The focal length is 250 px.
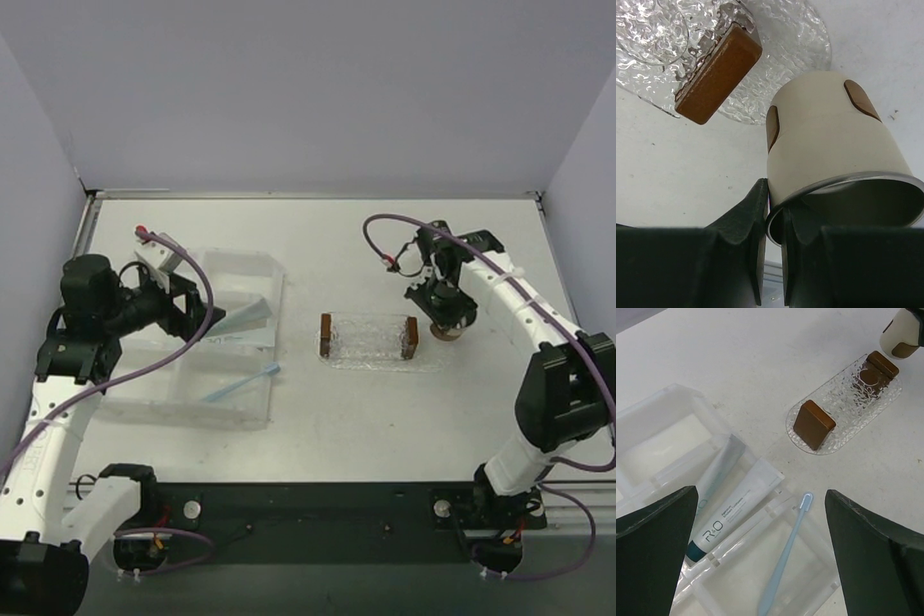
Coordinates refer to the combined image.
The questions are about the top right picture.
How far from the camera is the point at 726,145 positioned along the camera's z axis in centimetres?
26.7

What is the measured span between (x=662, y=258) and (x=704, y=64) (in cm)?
11.8

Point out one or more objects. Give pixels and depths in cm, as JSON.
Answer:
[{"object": "cup", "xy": [831, 140], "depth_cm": 10.6}]

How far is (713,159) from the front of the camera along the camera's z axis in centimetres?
27.8

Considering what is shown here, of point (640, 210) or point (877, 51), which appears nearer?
point (877, 51)

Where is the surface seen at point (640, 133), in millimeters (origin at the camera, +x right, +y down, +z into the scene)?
(-124, -20, 244)

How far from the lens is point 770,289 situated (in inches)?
21.43

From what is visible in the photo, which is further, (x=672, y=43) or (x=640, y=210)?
(x=640, y=210)

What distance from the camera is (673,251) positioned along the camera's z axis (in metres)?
0.032

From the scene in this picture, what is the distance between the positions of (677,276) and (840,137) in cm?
8.9

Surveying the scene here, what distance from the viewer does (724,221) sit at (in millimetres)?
83

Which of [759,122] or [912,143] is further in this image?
[912,143]

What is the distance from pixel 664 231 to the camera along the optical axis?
3.4 cm

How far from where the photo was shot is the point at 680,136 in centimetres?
25.2

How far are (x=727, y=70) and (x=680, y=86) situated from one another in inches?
1.28

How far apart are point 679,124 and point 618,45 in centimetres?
11.9

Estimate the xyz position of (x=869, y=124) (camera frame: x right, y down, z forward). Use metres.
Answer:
(0.045, -0.014, 0.114)

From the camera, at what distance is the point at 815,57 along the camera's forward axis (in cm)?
21.4
